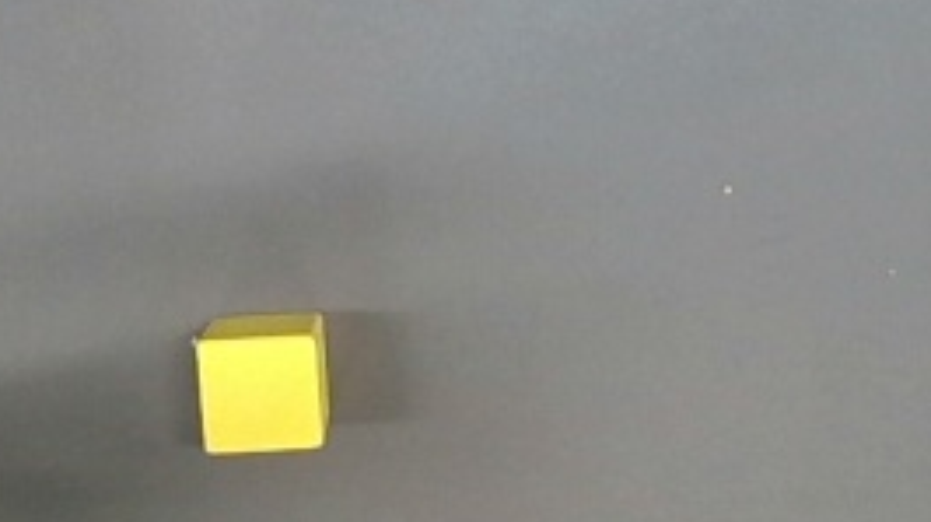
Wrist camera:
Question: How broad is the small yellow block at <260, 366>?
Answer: About 5.3cm across.

